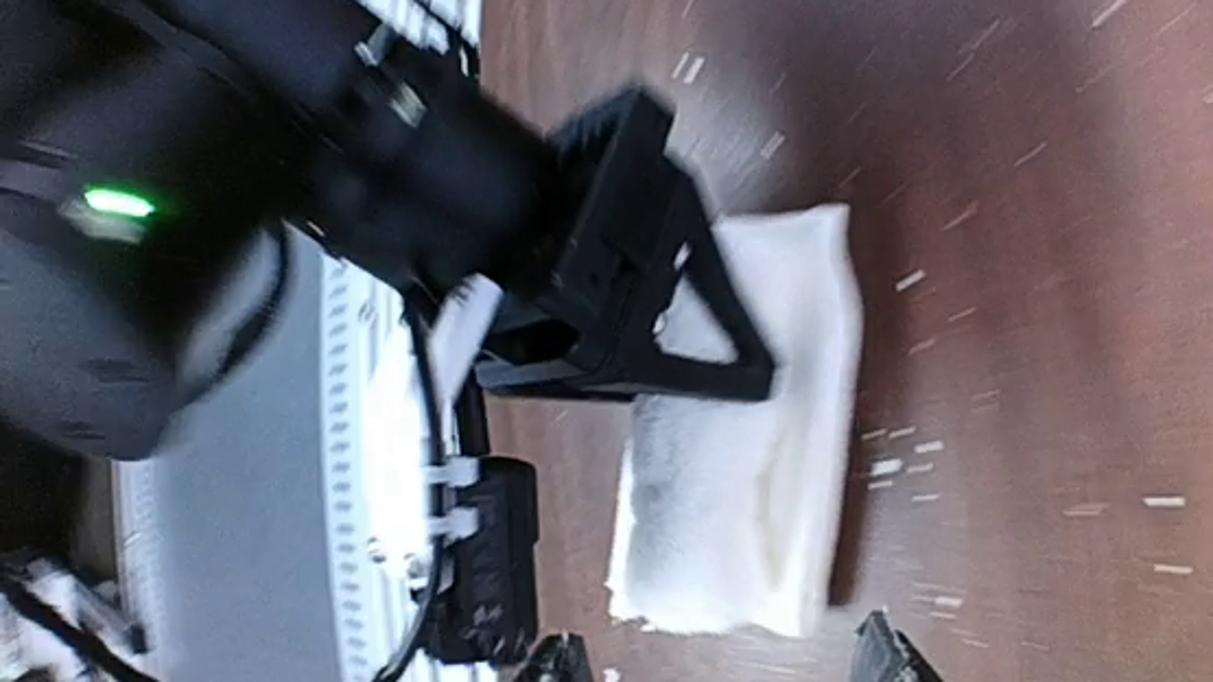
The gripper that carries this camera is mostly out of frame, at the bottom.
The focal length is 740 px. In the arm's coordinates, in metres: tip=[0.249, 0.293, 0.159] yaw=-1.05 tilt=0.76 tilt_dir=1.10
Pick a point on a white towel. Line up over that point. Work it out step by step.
White towel: pixel (731, 497)
Where the gripper would land: (939, 519)
Gap right in the picture: about -0.063 m
Gap up in the picture: about 0.011 m
Picture right, in the arm's axes = (cos(yaw), sin(yaw)) = (cos(-1.05), sin(-1.05)) = (0.498, -0.867)
Picture up, in the arm's axes = (-sin(yaw), cos(yaw)) = (0.867, 0.498)
Move = gap right * picture right + gap up * picture up = -0.063 * (0.498, -0.867) + 0.011 * (0.867, 0.498) = (-0.022, 0.060) m
New position = tip + move = (0.249, 0.293) + (-0.022, 0.060) = (0.227, 0.353) m
Distance to move = sqrt((-0.022)^2 + 0.060^2) = 0.064 m
Lined up before the move (within 0.02 m)? 0.064 >= 0.02, so no
